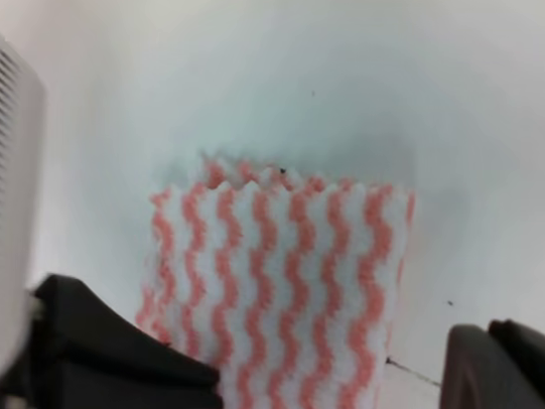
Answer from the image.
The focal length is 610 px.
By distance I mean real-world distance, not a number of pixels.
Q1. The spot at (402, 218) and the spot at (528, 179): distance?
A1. approx 1.7 in

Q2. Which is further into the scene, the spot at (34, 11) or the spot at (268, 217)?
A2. My answer is the spot at (34, 11).

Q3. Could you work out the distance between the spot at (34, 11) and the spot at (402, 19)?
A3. It comes to 6.9 in.

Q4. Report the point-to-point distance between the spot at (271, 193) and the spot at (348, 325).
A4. Just about 2.2 in.

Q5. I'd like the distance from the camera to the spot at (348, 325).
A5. Somewhere near 8.3 in.

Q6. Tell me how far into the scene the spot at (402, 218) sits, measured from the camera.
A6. Looks like 8.3 in.

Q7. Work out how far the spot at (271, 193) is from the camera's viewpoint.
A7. I'd say 9.0 in.

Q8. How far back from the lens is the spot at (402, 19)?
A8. About 9.1 in.

